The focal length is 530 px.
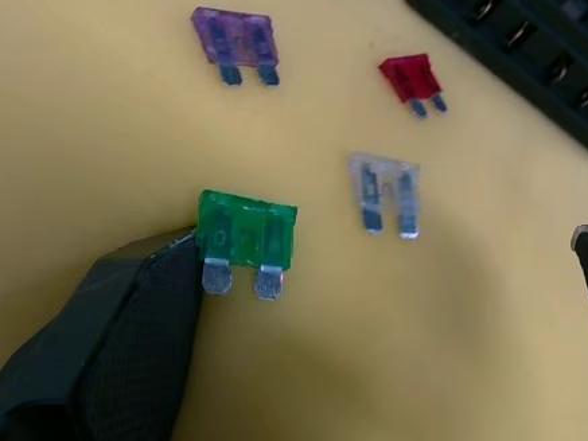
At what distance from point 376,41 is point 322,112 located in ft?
0.144

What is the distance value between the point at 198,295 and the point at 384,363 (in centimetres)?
4.0

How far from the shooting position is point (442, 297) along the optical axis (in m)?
0.119

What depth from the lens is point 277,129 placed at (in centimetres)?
12.0

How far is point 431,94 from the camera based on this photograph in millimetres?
151

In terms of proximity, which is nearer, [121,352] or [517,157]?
[121,352]

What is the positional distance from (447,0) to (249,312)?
13.0 cm

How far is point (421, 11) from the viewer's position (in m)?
0.176

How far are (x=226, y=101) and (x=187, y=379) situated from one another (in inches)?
2.32

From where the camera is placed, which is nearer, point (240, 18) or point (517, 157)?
point (240, 18)

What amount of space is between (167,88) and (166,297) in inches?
2.01

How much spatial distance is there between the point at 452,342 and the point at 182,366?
60mm

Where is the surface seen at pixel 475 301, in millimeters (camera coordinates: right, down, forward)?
(42, 19, 122)

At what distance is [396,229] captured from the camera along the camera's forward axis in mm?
121

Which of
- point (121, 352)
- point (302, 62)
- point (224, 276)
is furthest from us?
point (302, 62)

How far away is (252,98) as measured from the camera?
12.1cm

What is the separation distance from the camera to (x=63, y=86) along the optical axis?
0.103 meters

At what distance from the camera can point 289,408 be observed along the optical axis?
0.094 metres

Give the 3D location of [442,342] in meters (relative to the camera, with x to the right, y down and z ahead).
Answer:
(0.032, 0.026, 0.114)

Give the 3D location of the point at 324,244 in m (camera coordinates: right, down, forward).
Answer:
(0.006, 0.005, 0.111)

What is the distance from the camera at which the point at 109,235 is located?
3.71 inches

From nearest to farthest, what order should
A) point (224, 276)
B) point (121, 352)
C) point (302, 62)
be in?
point (121, 352)
point (224, 276)
point (302, 62)

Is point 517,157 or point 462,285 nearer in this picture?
point 462,285
